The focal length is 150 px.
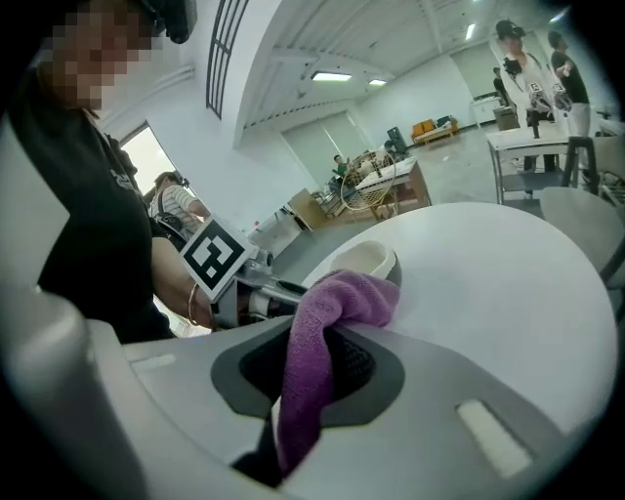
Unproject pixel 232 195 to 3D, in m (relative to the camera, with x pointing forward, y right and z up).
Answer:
(2.649, -1.560, 1.012)

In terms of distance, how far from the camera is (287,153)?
126.52 inches

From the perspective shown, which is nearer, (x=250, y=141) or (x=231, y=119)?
(x=231, y=119)

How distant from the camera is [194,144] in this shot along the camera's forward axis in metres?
2.151

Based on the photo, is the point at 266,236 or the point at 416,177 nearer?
the point at 416,177

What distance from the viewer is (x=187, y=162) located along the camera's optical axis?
7.046ft

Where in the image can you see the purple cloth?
(343, 293)

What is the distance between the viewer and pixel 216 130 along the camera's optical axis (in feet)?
7.591

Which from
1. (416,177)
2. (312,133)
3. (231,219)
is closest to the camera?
(416,177)

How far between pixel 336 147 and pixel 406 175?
387.4 cm

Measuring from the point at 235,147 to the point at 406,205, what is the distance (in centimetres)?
333.1

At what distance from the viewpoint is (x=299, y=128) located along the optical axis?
338.8 cm

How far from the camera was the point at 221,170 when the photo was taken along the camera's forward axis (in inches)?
98.46

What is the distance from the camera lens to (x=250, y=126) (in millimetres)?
2666

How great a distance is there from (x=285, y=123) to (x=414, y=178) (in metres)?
3.625

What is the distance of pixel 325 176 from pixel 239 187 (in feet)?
7.549

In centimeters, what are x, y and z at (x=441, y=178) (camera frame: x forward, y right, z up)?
(183.5, 215.6, 113.2)

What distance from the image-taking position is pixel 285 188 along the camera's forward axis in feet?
10.565
